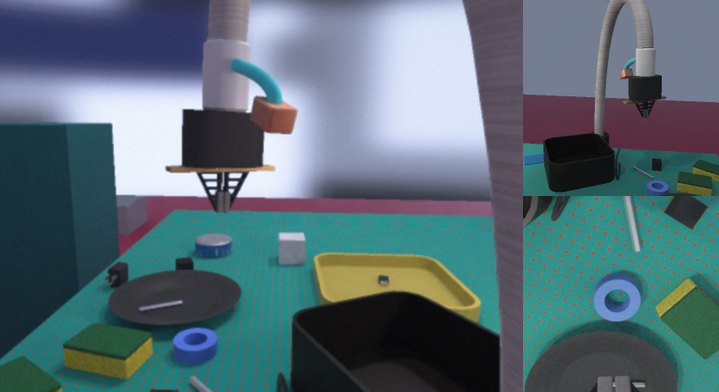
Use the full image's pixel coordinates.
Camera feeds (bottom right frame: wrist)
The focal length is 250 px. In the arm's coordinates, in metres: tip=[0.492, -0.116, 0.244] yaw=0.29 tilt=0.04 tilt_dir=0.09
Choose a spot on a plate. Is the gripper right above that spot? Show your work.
Plate: pixel (595, 359)
Where the gripper would land: (601, 256)
Error right in the picture ≈ -0.015 m
Error up in the picture ≈ -0.151 m
Picture right, in the arm's axes = (cos(yaw), sin(yaw)) = (cos(0.29), sin(0.29)) = (0.958, 0.286)
Picture up, in the arm's axes = (-sin(yaw), cos(yaw)) = (-0.286, 0.958)
Move = error right × picture right + error up × picture up = -0.015 × (0.958, 0.286) + (-0.151) × (-0.286, 0.958) = (0.029, -0.149) m
Goal = tip + move = (0.492, -0.116) + (0.029, -0.149) = (0.521, -0.265) m
Distance to move = √(0.029² + (-0.149)²) = 0.152 m
Lined up (within 0.02 m)? 0.152 ≥ 0.02, so no
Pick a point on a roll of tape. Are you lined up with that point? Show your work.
Roll of tape: pixel (620, 309)
Where the gripper would land: (601, 256)
Error right in the picture ≈ 0.021 m
Error up in the picture ≈ -0.068 m
Picture right, in the arm's axes = (cos(yaw), sin(yaw)) = (cos(0.29), sin(0.29)) = (0.958, 0.286)
Picture up, in the arm's axes = (-sin(yaw), cos(yaw)) = (-0.286, 0.958)
Move = error right × picture right + error up × picture up = 0.021 × (0.958, 0.286) + (-0.068) × (-0.286, 0.958) = (0.040, -0.059) m
Goal = tip + move = (0.492, -0.116) + (0.040, -0.059) = (0.532, -0.175) m
Distance to move = √(0.040² + (-0.059)²) = 0.071 m
Lined up (within 0.02 m)? 0.071 ≥ 0.02, so no
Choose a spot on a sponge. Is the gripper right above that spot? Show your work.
Sponge: pixel (696, 319)
Where the gripper would land: (601, 256)
Error right in the picture ≈ 0.113 m
Error up in the picture ≈ -0.077 m
Picture right, in the arm's axes = (cos(yaw), sin(yaw)) = (cos(0.29), sin(0.29)) = (0.958, 0.286)
Picture up, in the arm's axes = (-sin(yaw), cos(yaw)) = (-0.286, 0.958)
Move = error right × picture right + error up × picture up = 0.113 × (0.958, 0.286) + (-0.077) × (-0.286, 0.958) = (0.130, -0.041) m
Goal = tip + move = (0.492, -0.116) + (0.130, -0.041) = (0.622, -0.157) m
Distance to move = √(0.130² + (-0.041)²) = 0.136 m
Lined up (within 0.02 m)? 0.136 ≥ 0.02, so no
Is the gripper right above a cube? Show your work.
Cube: pixel (685, 209)
Where the gripper would land: (601, 256)
Error right in the picture ≈ 0.091 m
Error up in the picture ≈ 0.057 m
Picture right, in the arm's axes = (cos(yaw), sin(yaw)) = (cos(0.29), sin(0.29)) = (0.958, 0.286)
Picture up, in the arm's axes = (-sin(yaw), cos(yaw)) = (-0.286, 0.958)
Move = error right × picture right + error up × picture up = 0.091 × (0.958, 0.286) + 0.057 × (-0.286, 0.958) = (0.071, 0.081) m
Goal = tip + move = (0.492, -0.116) + (0.071, 0.081) = (0.563, -0.035) m
Distance to move = √(0.071² + 0.081²) = 0.108 m
Lined up (within 0.02 m)? 0.108 ≥ 0.02, so no
